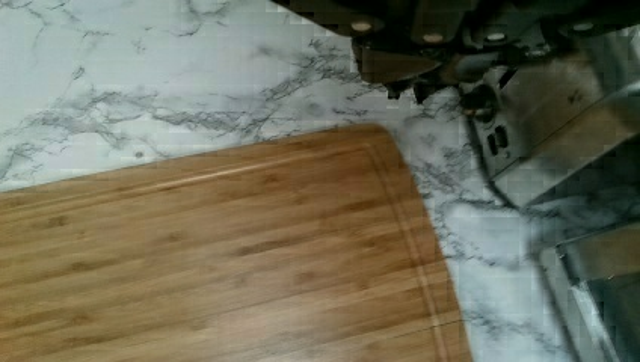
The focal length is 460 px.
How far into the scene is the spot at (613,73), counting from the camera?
24.4 cm
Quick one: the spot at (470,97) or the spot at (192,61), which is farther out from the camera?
the spot at (192,61)
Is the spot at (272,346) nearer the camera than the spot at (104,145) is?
yes
